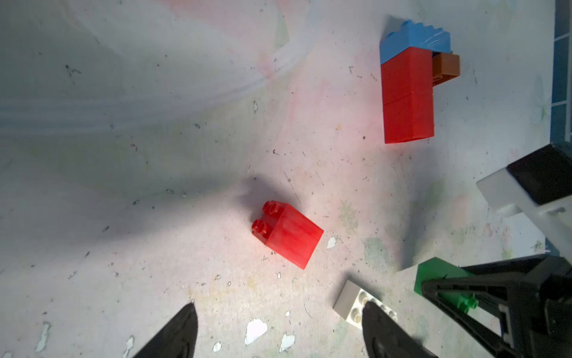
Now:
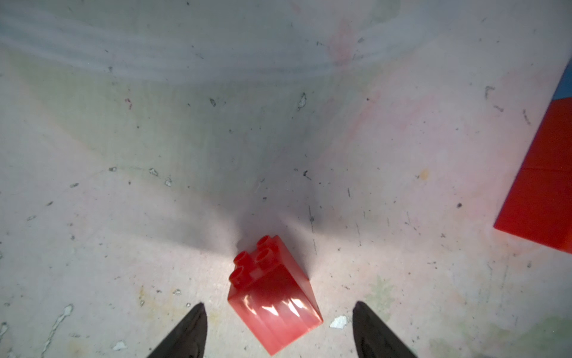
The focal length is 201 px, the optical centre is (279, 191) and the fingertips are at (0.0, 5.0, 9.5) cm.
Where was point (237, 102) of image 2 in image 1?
[214, 120]
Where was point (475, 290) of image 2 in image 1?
[393, 184]
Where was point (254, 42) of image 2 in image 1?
[212, 78]
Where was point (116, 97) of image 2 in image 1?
[123, 146]
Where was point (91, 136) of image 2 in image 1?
[110, 183]
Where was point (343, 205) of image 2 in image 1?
[303, 163]
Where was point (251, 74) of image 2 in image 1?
[217, 99]
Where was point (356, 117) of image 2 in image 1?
[290, 105]
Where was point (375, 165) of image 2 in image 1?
[311, 131]
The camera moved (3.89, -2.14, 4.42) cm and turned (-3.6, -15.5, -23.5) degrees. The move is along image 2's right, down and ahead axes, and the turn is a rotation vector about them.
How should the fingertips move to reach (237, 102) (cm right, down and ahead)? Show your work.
In image 1: (214, 120)
Lens distortion: small
With the camera's turn undone = (214, 120) rotated by (3.6, 15.5, 23.5) degrees = (304, 99)
Parallax in x = 304 - 237 = 67 px
Pixels from centre = 304 - 279 = 25 px
Depth = (focal length * move right - pixels from centre * move ahead) / parallax = (201 * 3.89 - 25 * 4.42) / 67 = (781.89 - 110.5) / 67 = 671.39 / 67 = 10.0 cm
Right of the camera ≈ -2.1 cm
Down from the camera ≈ -4.2 cm
From the fingertips = (right, down, depth) - fingertips = (-2.1, -4.2, 10.0) - (0.0, 5.0, 9.5) = (-2.1, -9.2, 0.5) cm
If I closed now, would that point be between the fingertips? no
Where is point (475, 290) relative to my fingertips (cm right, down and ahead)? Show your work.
In image 1: (393, 184)
Lens distortion: small, but non-square pixels can throw off triangulation
Depth ≈ 13.9 cm
Right of the camera ≈ 13.7 cm
Down from the camera ≈ 6.4 cm
From the fingertips = (right, down, depth) - fingertips = (13.7, 6.4, 13.9) - (0.0, 5.0, 9.5) = (13.7, 1.4, 4.4) cm
If I closed now, would that point be between the fingertips? no
